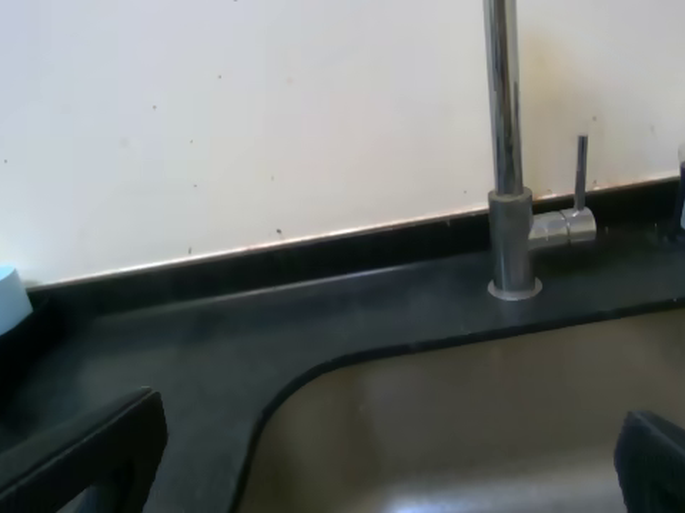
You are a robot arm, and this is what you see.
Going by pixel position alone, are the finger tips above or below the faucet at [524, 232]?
In the frame, the finger tips are below the faucet at [524, 232].
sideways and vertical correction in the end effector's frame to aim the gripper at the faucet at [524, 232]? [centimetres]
Shift 11.1cm right and 9.6cm down.
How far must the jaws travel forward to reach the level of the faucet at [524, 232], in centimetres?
30.5cm or so.
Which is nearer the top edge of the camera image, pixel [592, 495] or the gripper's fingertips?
The gripper's fingertips are closer to the top edge than pixel [592, 495].
